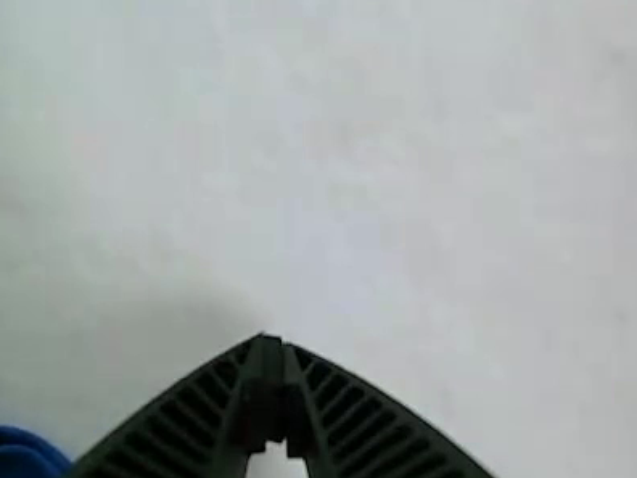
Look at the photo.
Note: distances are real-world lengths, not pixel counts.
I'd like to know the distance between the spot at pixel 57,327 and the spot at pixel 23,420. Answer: Best guess: 2.0cm.
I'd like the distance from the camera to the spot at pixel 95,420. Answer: Its depth is about 15.3cm.
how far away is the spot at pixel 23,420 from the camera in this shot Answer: It's 15.3cm away.
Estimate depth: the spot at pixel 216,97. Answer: About 15.3cm.
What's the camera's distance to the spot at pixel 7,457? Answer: Roughly 14.6cm.
